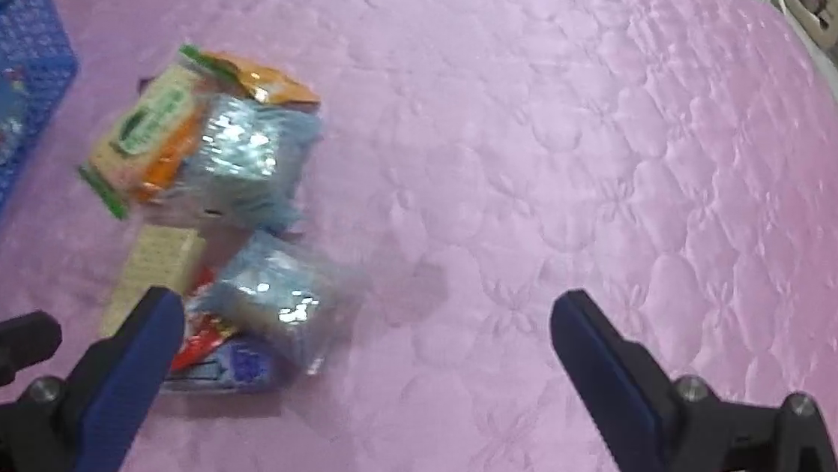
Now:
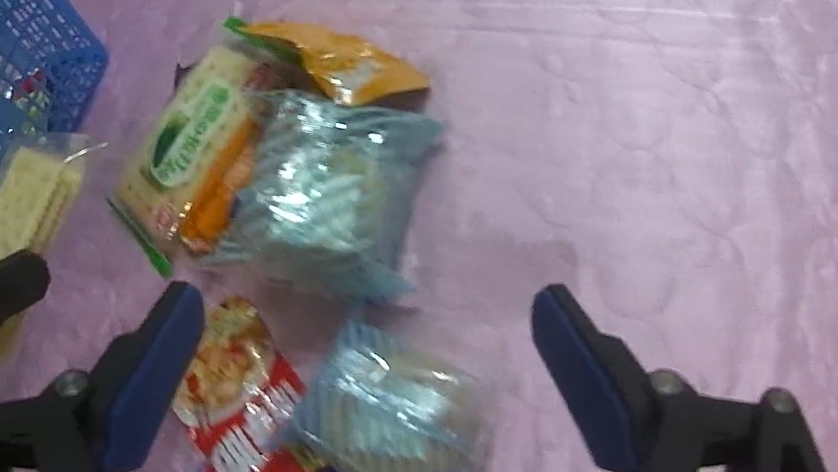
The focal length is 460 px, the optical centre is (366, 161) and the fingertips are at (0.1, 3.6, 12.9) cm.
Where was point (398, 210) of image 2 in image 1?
[291, 172]
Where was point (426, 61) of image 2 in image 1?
[319, 87]
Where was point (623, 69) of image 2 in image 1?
[458, 97]
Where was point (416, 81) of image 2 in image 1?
[311, 97]
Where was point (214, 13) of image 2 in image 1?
[171, 43]
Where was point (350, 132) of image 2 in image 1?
[264, 122]
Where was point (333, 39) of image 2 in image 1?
[258, 68]
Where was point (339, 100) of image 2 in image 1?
[260, 100]
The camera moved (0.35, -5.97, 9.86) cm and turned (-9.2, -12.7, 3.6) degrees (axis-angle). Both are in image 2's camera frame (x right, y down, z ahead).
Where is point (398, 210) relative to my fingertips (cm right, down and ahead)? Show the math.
In image 1: (291, 172)
Lens distortion: small
With the camera's turn undone = (291, 172) rotated by (9.2, 12.7, -3.6) degrees = (392, 99)
Shift in y = 99 - 210 = -111 px
Pixels from centre = 99 - 161 = -62 px
Depth = (focal length * move down - pixels from centre * move ahead) / shift = (460 * (-5.97) - (-62) * 9.86) / (-111) = (-2746.2 - (-611.32)) / (-111) = -2134.88 / (-111) = 19.2 cm
Right of the camera = (x - centre x) * depth / focal length = (398 - 366) * 19.2 / 460 = 1.3 cm
Down from the camera = (y - centre y) * depth / focal length = (210 - 161) * 19.2 / 460 = 2.0 cm
From the fingertips = (right, down, depth) - fingertips = (1.3, 2.0, 19.2) - (0.1, 3.6, 12.9) = (1.2, -1.6, 6.3) cm
Would closing now pinch that exact spot? no
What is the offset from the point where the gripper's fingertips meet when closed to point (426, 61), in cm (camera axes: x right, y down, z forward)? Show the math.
In image 1: (319, 87)
Lens distortion: small
With the camera's turn undone = (319, 87) rotated by (9.2, 12.7, -3.6) degrees = (415, 8)
Shift in y = 8 - 61 = -53 px
Pixels from centre = 8 - 161 = -153 px
Depth = (focal length * move down - pixels from centre * move ahead) / shift = (460 * (-5.97) - (-153) * 9.86) / (-53) = (-2746.2 - (-1508.58)) / (-53) = -1237.62 / (-53) = 23.4 cm
Right of the camera = (x - centre x) * depth / focal length = (426 - 366) * 23.4 / 460 = 3.1 cm
Down from the camera = (y - centre y) * depth / focal length = (61 - 161) * 23.4 / 460 = -5.1 cm
From the fingertips = (right, down, depth) - fingertips = (3.1, -5.1, 23.4) - (0.1, 3.6, 12.9) = (3.0, -8.7, 10.5) cm
Would closing now pinch that exact spot? no
